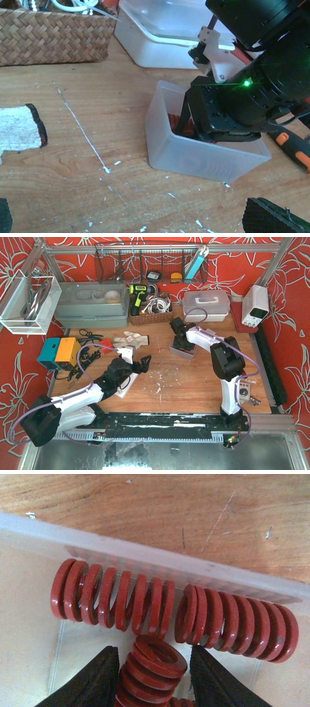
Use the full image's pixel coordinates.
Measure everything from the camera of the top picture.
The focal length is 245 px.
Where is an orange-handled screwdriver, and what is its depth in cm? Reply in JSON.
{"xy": [295, 149], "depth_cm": 43.7}
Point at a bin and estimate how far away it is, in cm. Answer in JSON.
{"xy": [202, 156], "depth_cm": 29.3}
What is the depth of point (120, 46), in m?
0.535
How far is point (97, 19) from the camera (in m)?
0.376
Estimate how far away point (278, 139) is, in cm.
46.3
